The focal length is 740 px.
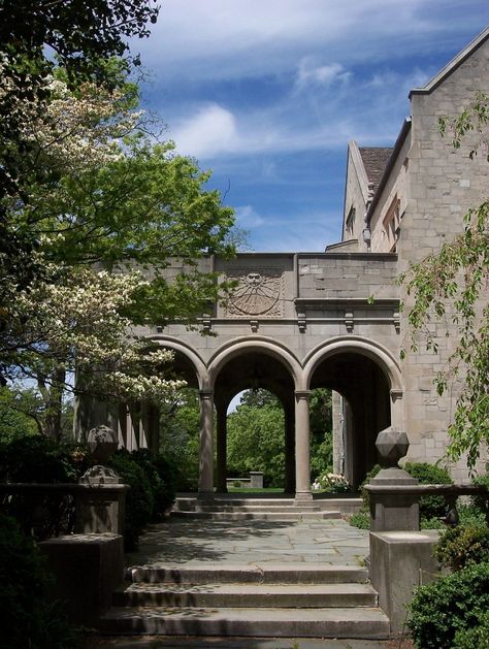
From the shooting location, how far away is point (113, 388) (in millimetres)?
11102

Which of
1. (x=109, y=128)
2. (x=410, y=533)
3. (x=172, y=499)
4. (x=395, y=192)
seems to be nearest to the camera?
(x=410, y=533)

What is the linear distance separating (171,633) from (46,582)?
2.39 meters

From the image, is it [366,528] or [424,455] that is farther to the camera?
[424,455]

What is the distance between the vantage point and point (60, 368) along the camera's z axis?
1084 cm

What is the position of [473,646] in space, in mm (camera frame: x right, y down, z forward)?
(1588, 2237, 5168)

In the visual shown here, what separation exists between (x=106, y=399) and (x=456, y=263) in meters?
5.68

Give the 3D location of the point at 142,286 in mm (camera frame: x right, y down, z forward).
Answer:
(-1632, -613, 11938)

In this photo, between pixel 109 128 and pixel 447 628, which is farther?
pixel 109 128

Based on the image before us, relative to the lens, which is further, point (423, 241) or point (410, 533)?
point (423, 241)

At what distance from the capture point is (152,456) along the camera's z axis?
15977mm

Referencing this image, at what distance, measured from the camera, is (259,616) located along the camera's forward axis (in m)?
7.04

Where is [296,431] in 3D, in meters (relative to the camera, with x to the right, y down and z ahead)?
(1.26, 2.59, 17.92)

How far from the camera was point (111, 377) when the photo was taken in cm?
1088

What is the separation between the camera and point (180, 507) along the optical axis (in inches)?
691

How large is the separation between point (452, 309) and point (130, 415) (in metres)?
7.85

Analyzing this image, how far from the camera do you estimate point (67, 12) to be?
5410mm

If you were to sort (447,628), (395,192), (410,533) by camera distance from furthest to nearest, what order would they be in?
(395,192) > (410,533) > (447,628)

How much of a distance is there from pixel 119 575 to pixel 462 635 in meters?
3.74

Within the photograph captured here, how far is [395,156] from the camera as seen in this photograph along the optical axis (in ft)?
65.8

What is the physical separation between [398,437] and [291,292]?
10.2 meters

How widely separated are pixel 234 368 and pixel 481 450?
8.61 metres

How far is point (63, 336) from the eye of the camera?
984 centimetres
